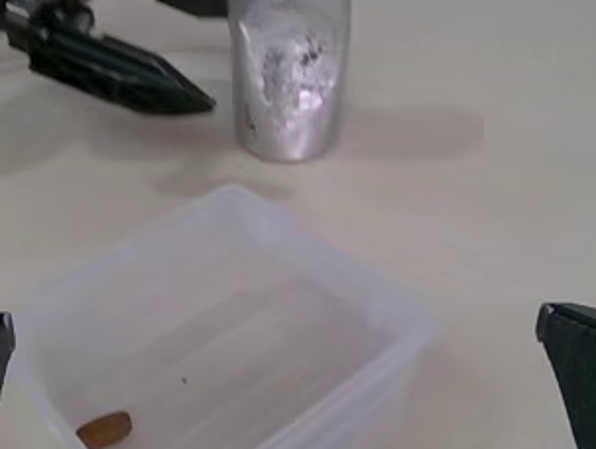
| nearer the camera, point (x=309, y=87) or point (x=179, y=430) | Point (x=179, y=430). |
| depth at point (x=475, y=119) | 15.7 in. |
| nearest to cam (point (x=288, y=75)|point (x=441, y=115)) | Point (x=288, y=75). |
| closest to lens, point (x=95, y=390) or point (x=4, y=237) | Point (x=95, y=390). |
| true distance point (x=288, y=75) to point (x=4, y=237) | 5.6 in. |
